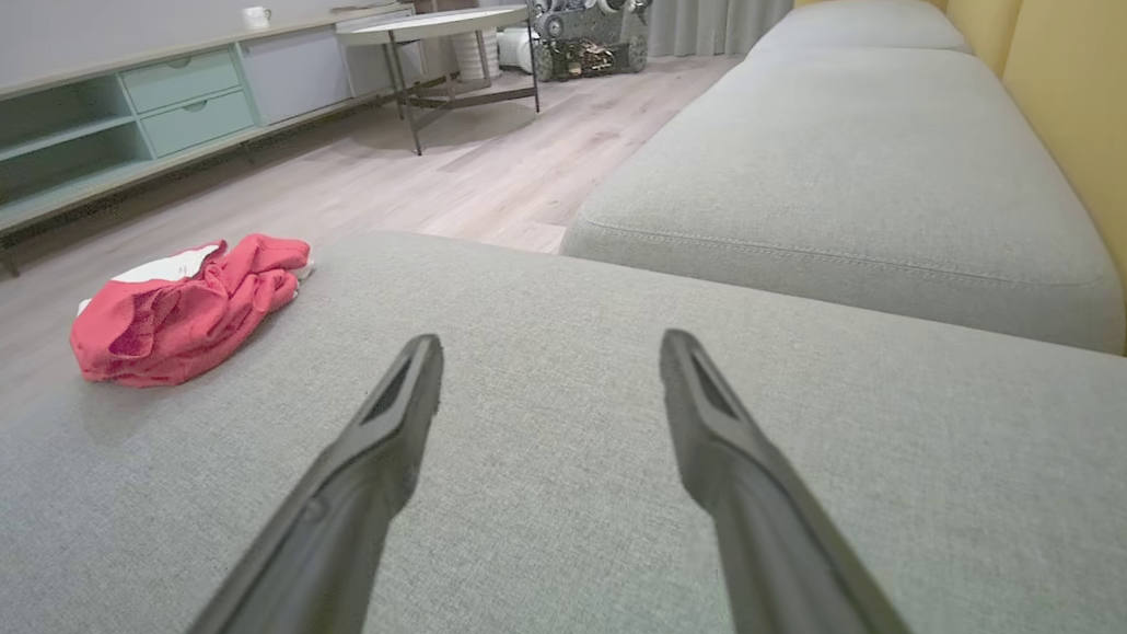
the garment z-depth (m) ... 0.388
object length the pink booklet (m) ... no pink booklet in this image
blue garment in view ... no
